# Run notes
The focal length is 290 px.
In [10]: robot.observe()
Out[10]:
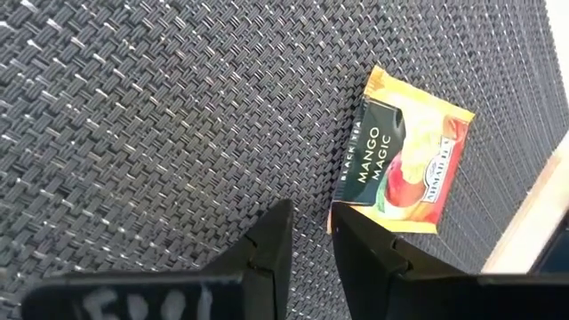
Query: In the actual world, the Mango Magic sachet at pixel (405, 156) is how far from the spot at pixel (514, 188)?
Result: 0.134 meters
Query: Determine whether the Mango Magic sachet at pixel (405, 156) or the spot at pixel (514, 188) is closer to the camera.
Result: the Mango Magic sachet at pixel (405, 156)
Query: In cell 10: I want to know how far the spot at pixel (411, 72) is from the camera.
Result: 0.128 meters
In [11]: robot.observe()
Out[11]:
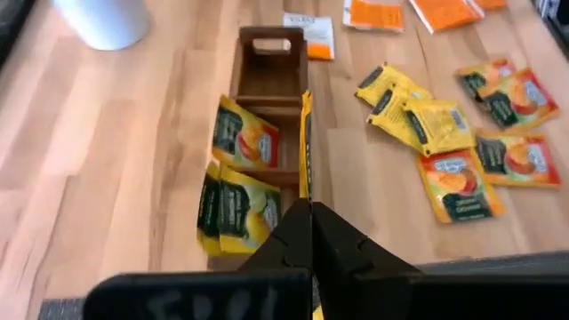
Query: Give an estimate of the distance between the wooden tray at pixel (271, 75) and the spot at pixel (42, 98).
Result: 0.283 meters
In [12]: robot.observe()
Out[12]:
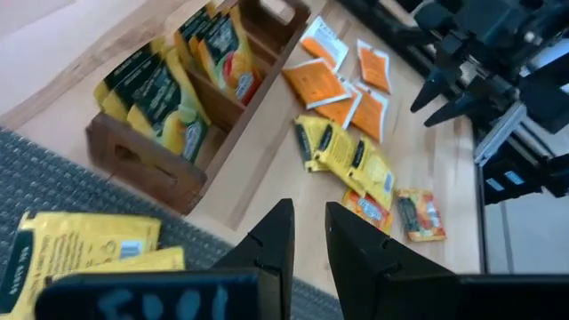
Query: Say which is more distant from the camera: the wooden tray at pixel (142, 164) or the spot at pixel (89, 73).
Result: the spot at pixel (89, 73)
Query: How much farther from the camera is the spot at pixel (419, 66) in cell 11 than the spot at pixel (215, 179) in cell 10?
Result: 0.269 meters
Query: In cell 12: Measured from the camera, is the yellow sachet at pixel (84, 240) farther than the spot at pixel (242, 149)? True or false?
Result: false
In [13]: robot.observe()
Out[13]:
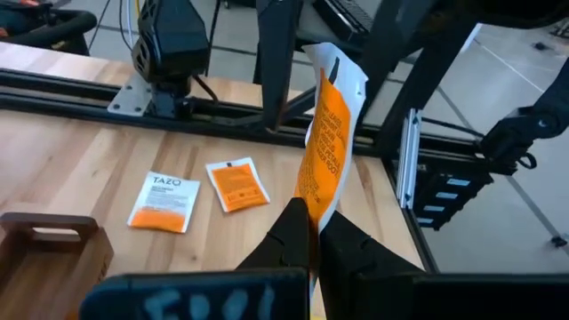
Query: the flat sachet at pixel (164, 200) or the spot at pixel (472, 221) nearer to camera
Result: the flat sachet at pixel (164, 200)
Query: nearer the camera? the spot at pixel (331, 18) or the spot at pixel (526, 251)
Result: the spot at pixel (331, 18)
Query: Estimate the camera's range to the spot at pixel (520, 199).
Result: 1.881 meters
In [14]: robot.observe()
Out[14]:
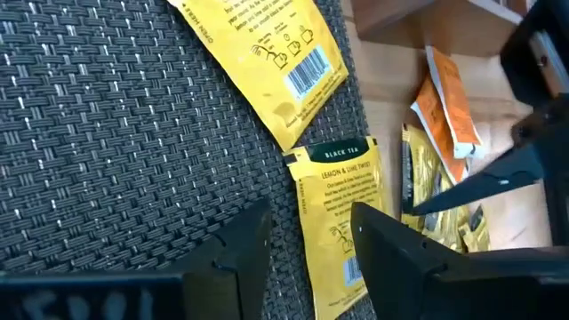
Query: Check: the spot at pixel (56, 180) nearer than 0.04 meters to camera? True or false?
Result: false
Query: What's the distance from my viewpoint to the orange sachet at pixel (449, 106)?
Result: 0.196 meters
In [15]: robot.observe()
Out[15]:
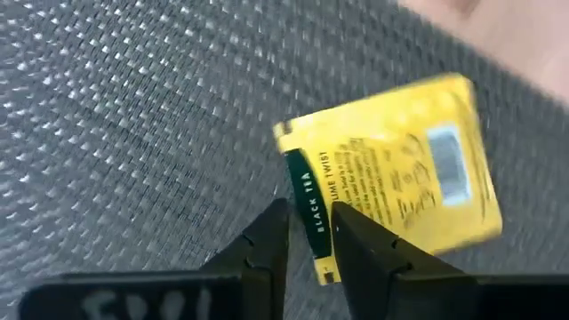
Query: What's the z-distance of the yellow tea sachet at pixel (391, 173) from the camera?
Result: 0.105 meters
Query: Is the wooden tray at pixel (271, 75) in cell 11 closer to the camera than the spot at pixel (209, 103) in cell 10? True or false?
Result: false
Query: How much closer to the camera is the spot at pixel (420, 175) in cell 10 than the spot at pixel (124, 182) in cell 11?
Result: 0.160 meters
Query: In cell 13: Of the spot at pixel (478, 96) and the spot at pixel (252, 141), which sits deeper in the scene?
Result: the spot at pixel (478, 96)
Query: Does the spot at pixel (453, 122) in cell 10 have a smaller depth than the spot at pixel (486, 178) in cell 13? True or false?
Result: true
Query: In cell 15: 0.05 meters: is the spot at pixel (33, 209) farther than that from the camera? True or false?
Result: true
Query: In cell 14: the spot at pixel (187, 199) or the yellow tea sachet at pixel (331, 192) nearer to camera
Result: the spot at pixel (187, 199)
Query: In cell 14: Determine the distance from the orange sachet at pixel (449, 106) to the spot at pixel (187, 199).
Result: 0.184 meters
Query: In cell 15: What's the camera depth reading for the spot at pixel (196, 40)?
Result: 0.108 meters
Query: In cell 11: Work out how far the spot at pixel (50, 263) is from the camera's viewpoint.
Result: 0.266 meters
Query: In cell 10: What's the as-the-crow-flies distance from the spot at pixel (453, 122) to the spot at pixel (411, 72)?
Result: 0.037 meters
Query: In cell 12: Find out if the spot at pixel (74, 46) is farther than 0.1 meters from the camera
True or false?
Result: true
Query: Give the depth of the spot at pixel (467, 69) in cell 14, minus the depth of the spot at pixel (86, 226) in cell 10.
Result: 0.176 meters
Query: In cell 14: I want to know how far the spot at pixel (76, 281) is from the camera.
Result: 0.035 meters
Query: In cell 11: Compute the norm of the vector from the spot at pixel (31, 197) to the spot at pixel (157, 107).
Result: 0.158 meters
